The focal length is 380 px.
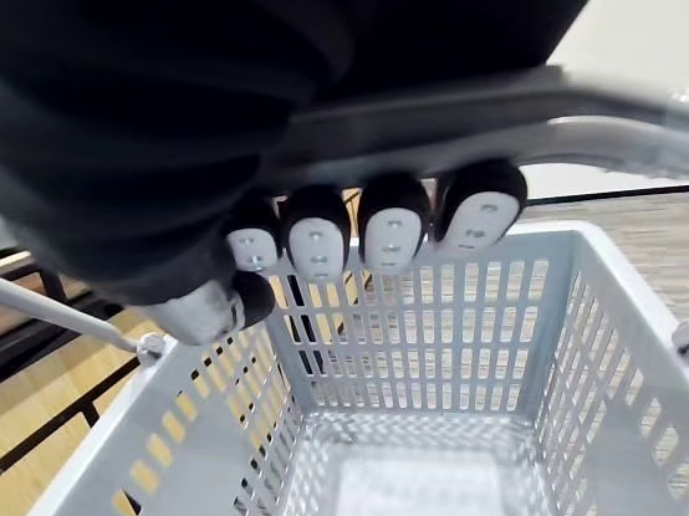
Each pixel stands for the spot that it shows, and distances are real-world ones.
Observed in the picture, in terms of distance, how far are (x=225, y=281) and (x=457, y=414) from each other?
0.345 meters

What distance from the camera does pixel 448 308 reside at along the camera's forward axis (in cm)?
29.7

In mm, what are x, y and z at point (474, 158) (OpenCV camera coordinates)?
(27, -21, 82)

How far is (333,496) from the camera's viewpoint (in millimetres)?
323

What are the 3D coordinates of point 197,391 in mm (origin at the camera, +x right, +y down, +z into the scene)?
(-94, 85, 229)

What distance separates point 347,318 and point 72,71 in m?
0.290

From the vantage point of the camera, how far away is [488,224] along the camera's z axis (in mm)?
89

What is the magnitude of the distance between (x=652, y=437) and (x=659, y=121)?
0.132 meters

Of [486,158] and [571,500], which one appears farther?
[571,500]

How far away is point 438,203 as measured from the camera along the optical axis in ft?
0.310

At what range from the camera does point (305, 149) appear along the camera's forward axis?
0.081m

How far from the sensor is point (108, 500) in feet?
0.486

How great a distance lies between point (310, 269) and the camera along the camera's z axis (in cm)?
9.7

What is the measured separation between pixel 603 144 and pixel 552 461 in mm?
299

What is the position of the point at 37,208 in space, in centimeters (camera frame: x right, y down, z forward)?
(-4.5, -0.7, 5.3)

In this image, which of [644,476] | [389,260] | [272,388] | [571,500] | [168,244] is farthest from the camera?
[272,388]

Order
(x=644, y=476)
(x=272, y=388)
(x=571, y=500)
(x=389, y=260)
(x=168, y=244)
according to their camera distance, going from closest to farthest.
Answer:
1. (x=168, y=244)
2. (x=389, y=260)
3. (x=644, y=476)
4. (x=571, y=500)
5. (x=272, y=388)

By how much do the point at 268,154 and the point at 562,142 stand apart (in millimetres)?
59

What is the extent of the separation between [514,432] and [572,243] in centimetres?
18.1

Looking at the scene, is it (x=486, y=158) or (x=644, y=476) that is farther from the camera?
(x=644, y=476)

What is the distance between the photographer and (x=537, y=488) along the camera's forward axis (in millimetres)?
307

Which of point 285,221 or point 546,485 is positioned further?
point 546,485

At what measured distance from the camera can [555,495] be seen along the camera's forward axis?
0.928 feet
